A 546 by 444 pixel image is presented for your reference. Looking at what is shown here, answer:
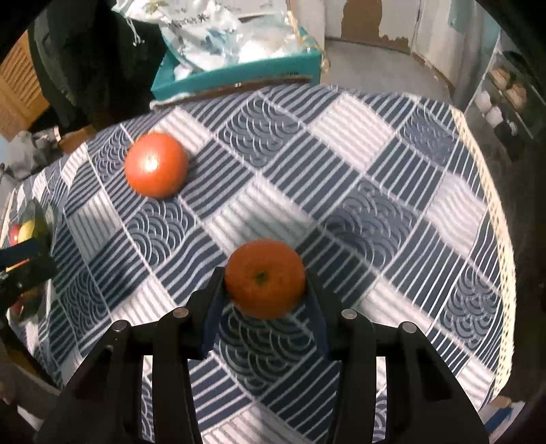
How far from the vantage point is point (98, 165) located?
0.229 meters

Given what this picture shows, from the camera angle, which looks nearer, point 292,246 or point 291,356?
point 291,356

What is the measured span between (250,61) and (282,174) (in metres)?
0.272

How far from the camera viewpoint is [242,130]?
21.3 centimetres

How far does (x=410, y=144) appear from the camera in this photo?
0.610 feet

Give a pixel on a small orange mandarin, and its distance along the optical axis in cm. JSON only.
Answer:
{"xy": [265, 277], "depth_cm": 9.6}

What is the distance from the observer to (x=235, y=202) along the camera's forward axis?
0.197 meters

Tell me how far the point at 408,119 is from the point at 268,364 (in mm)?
296

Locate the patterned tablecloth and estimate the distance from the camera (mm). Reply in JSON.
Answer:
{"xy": [358, 212], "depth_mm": 177}

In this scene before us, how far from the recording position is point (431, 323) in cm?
12.4

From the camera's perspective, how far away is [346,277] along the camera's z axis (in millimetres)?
158

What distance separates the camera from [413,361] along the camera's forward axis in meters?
0.044

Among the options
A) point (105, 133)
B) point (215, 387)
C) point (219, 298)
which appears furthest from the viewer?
point (105, 133)

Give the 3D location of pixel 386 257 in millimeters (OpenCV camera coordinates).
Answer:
(104, 31, 155)

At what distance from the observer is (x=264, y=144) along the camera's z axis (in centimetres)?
20.8

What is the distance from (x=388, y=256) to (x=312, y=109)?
0.170 m

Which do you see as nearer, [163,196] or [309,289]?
[309,289]

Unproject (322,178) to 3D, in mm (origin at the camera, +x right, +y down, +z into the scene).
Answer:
(56, -41, 193)

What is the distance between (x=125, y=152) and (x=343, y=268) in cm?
29.5
